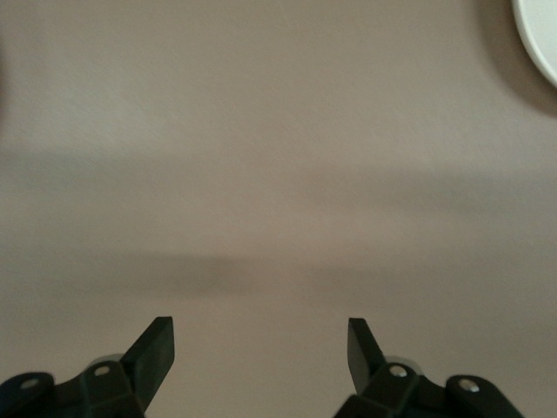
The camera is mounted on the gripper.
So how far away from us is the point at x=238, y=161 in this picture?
In camera coordinates, the point at x=238, y=161 has a depth of 10 in.

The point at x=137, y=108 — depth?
Looking through the camera, the point at x=137, y=108 is about 10 in away.

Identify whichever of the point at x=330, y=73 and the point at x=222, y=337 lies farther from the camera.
Ranking the point at x=330, y=73 and the point at x=222, y=337 by depth, the farther comes out as the point at x=222, y=337.

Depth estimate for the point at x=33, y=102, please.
The camera is separated from the point at x=33, y=102 by 10 in.

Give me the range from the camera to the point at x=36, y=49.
The point at x=36, y=49 has a depth from the camera of 9 in.

